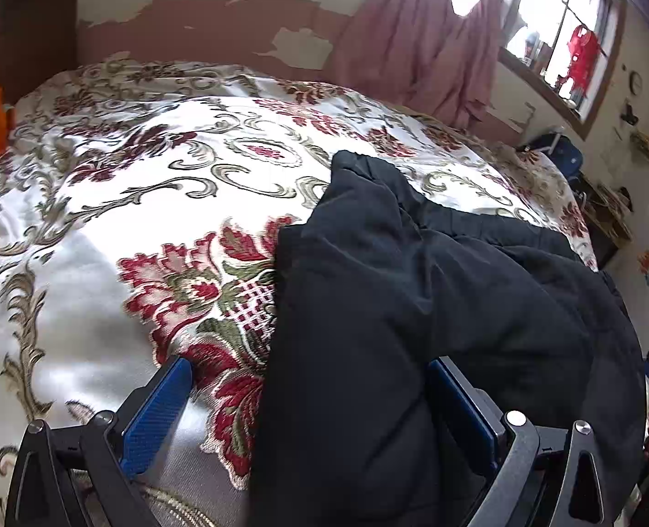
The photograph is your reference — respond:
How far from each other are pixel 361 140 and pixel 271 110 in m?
0.152

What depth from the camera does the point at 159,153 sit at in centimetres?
23.1

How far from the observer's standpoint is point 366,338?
0.105m

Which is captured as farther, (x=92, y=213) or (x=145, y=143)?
(x=145, y=143)

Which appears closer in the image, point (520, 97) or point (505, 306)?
point (505, 306)

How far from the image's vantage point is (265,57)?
84.0cm

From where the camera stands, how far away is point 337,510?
64 millimetres

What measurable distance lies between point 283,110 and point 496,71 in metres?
1.142

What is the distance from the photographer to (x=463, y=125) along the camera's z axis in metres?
1.017

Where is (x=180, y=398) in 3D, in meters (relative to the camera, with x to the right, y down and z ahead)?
(-0.053, 0.049, 0.086)

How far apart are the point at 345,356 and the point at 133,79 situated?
0.913 meters

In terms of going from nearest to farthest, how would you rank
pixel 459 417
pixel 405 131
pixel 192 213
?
1. pixel 459 417
2. pixel 192 213
3. pixel 405 131

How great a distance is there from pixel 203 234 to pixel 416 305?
0.415ft

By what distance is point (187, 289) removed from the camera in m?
0.127

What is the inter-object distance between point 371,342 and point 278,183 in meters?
0.175

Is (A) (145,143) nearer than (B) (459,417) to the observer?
No

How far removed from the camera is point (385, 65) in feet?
2.797

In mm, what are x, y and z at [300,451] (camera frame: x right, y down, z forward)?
(-7, 61, 78)

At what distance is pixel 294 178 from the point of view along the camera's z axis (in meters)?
0.255

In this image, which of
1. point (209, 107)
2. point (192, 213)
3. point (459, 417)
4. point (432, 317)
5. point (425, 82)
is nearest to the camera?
point (459, 417)

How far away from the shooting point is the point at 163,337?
0.103 m

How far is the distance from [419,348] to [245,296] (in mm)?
87

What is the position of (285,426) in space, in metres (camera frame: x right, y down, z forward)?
(-0.013, 0.055, 0.084)
